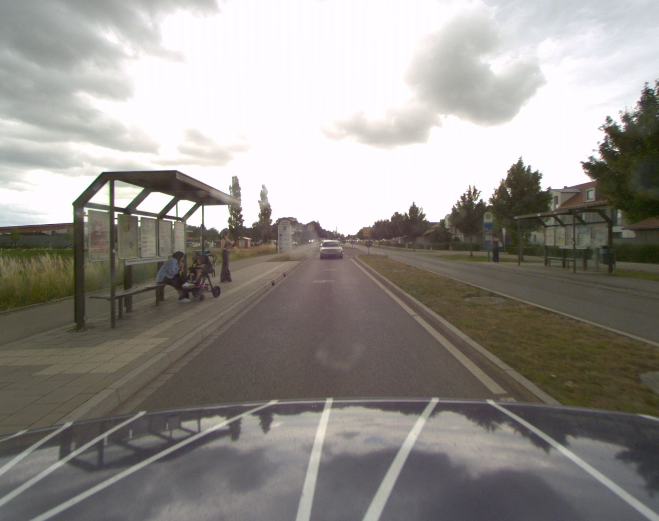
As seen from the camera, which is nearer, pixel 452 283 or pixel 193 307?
pixel 193 307

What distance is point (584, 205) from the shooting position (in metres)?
40.7

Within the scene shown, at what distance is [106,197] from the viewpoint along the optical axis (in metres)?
5.02

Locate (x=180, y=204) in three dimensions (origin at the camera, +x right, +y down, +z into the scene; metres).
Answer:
(-3.55, -1.33, 7.36)

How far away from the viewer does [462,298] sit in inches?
324

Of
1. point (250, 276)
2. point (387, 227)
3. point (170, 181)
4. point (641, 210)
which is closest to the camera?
point (170, 181)

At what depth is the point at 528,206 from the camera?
19.2 meters

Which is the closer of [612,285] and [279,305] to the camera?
[279,305]

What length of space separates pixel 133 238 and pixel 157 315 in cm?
167

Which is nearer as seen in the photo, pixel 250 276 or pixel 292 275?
pixel 250 276

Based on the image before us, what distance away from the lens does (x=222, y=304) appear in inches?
304

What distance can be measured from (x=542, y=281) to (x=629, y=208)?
350 centimetres

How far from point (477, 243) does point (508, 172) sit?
67.8 feet

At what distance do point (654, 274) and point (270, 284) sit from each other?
15.8m

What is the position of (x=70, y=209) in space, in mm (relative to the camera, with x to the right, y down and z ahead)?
(-4132, -812, 4932)

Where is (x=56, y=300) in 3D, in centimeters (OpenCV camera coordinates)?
(-714, 103, 824)

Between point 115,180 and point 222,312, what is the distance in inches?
126

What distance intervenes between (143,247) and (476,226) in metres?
26.2

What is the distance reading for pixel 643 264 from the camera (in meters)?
16.9

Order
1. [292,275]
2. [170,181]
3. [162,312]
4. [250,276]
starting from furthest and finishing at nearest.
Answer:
[292,275] → [250,276] → [162,312] → [170,181]

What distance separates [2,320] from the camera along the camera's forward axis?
683 cm

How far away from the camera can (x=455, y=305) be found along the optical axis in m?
7.09

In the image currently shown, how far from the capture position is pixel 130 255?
6337mm
